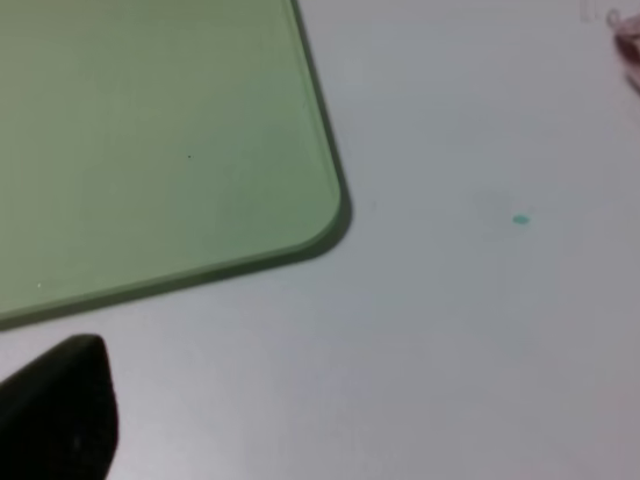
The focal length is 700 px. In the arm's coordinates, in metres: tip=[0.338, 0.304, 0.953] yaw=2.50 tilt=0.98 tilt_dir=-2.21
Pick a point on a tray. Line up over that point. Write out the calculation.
Tray: at (141, 97)
Where the gripper would land: below the picture
Offset right in the picture ≈ -0.158 m
Offset up in the picture ≈ 0.273 m
Picture right, in the arm's axes = (cos(yaw), sin(yaw)) = (cos(2.50), sin(2.50)) = (-0.801, 0.598)
Picture up, in the arm's axes = (-sin(yaw), cos(yaw)) = (-0.598, -0.801)
Move = offset right * picture right + offset up * picture up = -0.158 * (-0.801, 0.598) + 0.273 * (-0.598, -0.801) = (-0.037, -0.313) m
Goal = tip + move = (0.338, 0.304) + (-0.037, -0.313) = (0.301, -0.009) m
Distance to move = sqrt((-0.037)^2 + (-0.313)^2) = 0.315 m
Already lined up (within 0.02 m)? 0.315 >= 0.02, so no
